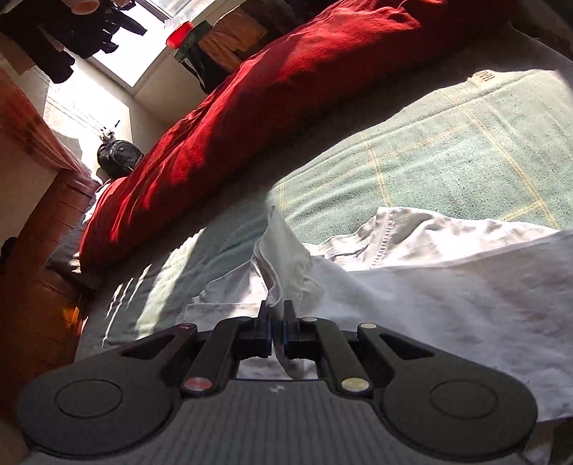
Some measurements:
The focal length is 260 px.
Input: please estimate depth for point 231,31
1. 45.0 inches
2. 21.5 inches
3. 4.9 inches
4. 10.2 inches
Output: 1. 45.0 inches
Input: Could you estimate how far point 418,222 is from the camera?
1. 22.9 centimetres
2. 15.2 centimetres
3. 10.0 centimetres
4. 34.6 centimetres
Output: 1. 22.9 centimetres
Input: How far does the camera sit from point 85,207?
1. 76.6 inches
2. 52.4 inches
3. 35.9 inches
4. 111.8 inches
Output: 2. 52.4 inches
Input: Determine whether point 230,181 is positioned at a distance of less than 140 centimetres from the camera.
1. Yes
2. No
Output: 1. Yes
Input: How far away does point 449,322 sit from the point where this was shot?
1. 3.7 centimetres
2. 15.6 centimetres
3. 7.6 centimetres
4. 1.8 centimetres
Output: 2. 15.6 centimetres
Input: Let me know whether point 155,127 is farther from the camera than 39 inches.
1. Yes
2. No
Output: 1. Yes
